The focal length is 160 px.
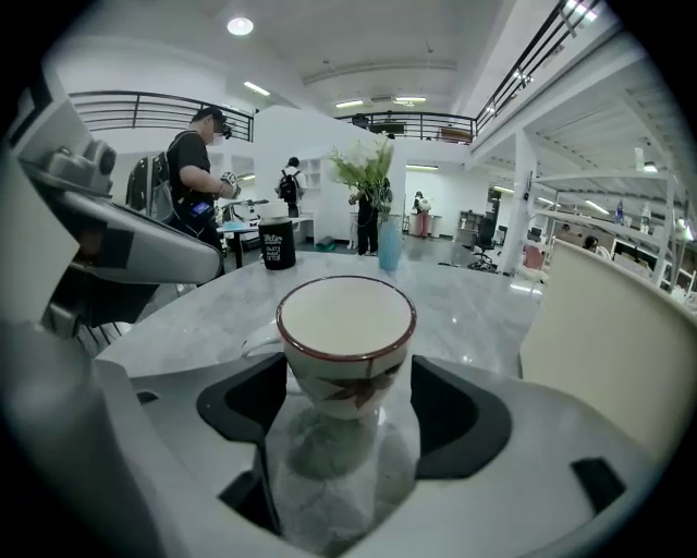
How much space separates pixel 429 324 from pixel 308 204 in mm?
3762

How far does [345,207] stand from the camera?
10.786ft

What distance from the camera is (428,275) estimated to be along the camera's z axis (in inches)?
14.46

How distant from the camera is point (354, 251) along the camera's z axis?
10.311 feet

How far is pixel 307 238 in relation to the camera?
3.764 meters

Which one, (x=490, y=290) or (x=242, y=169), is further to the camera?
(x=242, y=169)

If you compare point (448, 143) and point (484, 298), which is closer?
point (484, 298)

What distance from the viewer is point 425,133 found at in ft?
11.136

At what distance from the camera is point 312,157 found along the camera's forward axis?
10.004ft

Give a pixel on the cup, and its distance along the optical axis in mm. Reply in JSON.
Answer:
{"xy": [346, 326], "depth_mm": 72}

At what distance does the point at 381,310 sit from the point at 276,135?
4817mm

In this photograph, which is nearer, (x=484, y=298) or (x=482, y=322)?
(x=482, y=322)

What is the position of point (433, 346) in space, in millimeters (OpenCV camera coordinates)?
(102, 83, 176)

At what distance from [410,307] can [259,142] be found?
5.164 metres

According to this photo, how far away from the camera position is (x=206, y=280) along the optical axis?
8.9cm

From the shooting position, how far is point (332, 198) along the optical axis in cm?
327.6

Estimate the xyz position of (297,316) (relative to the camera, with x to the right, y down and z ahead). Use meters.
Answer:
(-0.024, 0.019, 0.076)

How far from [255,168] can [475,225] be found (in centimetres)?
636.6
